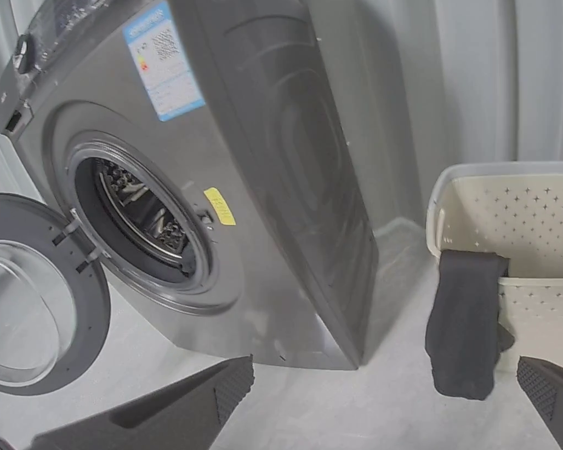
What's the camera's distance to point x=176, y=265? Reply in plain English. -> In this image, the depth of point x=176, y=265 is roughly 649 mm.
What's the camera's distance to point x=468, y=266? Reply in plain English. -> In this image, the depth of point x=468, y=266 is roughly 282 mm.
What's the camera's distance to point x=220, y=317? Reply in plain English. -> In this image, the depth of point x=220, y=317 is roughly 600 mm.
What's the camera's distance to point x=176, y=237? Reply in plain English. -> In this image, the depth of point x=176, y=237 is roughly 738 mm.
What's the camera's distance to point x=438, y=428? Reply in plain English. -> In this image, the depth of point x=438, y=428 is roughly 417 mm.
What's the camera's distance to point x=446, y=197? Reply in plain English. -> In this image, the depth of point x=446, y=197 is roughly 454 mm.
